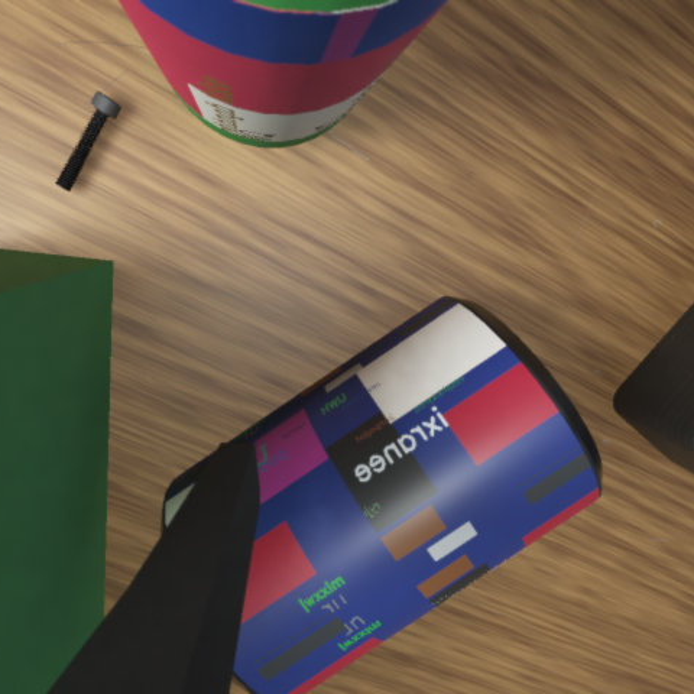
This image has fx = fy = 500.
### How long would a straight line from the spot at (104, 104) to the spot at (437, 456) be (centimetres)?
13.6 cm

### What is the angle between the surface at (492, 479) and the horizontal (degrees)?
9°

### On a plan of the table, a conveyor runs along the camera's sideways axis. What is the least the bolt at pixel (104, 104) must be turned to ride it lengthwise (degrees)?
57°

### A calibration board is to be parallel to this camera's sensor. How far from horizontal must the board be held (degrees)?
17°

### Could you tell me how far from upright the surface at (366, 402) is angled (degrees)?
28°

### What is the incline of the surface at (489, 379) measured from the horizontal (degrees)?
40°

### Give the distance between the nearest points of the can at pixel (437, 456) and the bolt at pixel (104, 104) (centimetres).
9.2 cm

